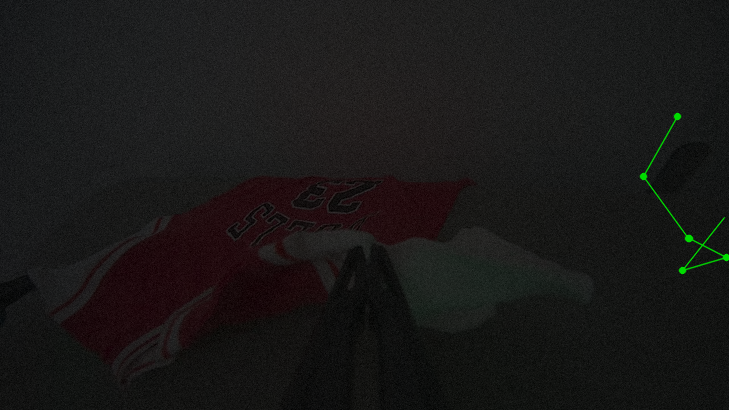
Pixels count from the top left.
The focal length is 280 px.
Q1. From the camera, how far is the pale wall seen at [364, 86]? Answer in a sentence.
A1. The camera is 368 mm from the pale wall seen at [364, 86].

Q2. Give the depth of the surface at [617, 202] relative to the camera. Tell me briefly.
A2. Close to 256 mm.

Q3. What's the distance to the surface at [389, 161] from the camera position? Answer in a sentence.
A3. That's 469 mm.

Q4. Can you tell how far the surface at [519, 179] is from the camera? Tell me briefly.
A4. About 439 mm.

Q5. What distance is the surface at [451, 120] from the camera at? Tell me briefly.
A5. Close to 382 mm.

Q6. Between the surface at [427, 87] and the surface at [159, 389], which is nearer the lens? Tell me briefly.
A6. The surface at [159, 389].

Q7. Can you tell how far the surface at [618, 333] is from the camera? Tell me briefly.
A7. 186 mm from the camera.

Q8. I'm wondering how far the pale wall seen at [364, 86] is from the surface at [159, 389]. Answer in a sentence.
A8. My estimate is 381 mm.

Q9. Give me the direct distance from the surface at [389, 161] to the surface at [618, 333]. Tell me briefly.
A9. About 350 mm apart.

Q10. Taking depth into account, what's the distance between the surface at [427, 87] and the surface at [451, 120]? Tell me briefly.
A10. ~60 mm

